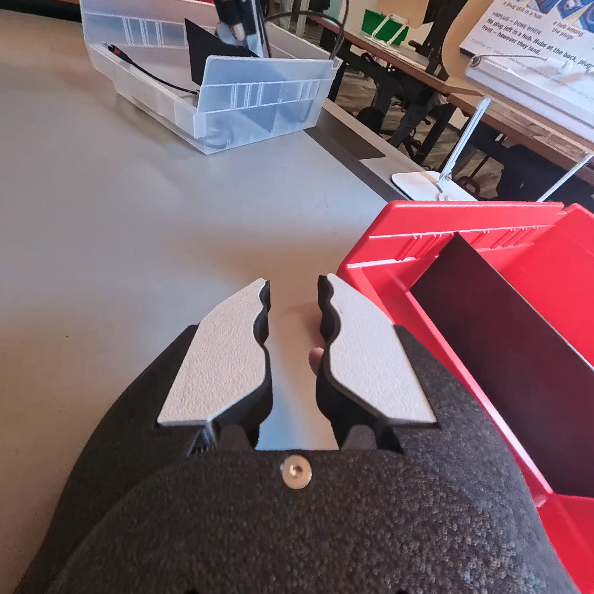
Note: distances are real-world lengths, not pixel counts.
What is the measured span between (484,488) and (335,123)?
62.8cm

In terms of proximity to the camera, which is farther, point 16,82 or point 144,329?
point 16,82

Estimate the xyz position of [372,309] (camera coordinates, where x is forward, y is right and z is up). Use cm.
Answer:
(10.1, 3.1, -0.5)

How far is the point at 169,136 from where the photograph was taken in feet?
1.09

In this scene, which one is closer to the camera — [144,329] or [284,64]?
[144,329]

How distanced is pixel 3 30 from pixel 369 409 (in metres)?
0.71

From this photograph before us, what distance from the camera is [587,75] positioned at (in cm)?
26.1

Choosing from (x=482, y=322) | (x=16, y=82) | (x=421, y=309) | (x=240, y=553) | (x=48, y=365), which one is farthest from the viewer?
(x=16, y=82)

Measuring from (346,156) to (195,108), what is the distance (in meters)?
0.26

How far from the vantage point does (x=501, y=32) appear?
301mm

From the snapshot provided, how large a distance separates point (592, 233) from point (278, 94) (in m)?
0.41

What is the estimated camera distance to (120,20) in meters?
0.33

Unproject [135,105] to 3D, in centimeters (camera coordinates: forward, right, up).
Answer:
(35.4, -22.9, 27.2)

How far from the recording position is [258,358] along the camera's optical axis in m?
0.08

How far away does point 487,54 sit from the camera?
0.30 metres

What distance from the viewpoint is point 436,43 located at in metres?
1.64

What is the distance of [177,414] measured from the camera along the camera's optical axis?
0.210 ft

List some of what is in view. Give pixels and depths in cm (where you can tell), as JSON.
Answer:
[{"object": "black cable", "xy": [151, 75]}, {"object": "red bin", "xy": [385, 257], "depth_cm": 19.9}, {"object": "clear bin", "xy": [257, 96]}, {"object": "black divider", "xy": [501, 337], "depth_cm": 19.4}, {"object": "grey desk", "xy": [144, 225], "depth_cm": 23.2}]
